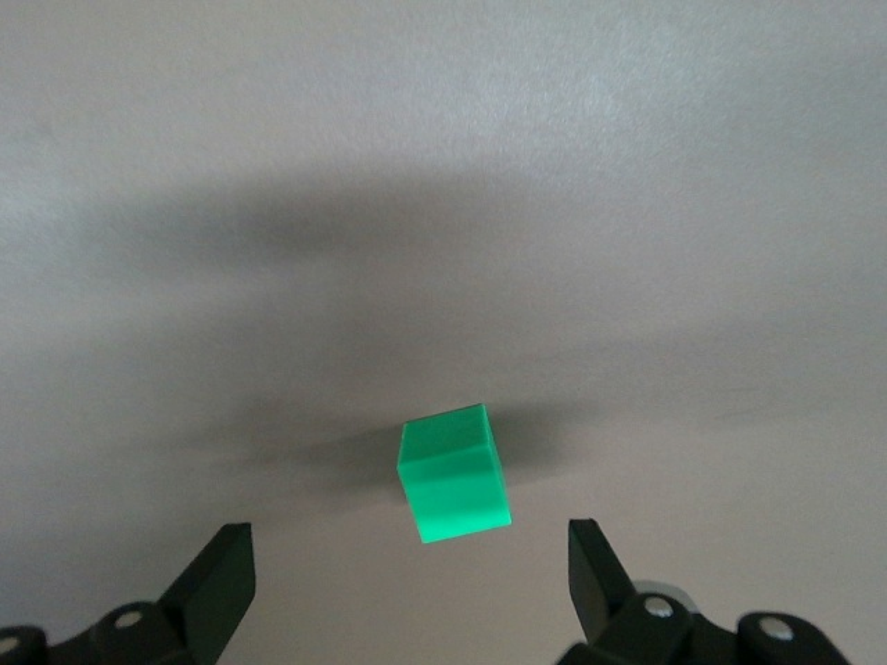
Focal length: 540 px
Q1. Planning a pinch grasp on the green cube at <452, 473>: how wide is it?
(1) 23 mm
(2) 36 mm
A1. (2) 36 mm

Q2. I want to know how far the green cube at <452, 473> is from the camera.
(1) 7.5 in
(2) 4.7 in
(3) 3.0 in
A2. (1) 7.5 in

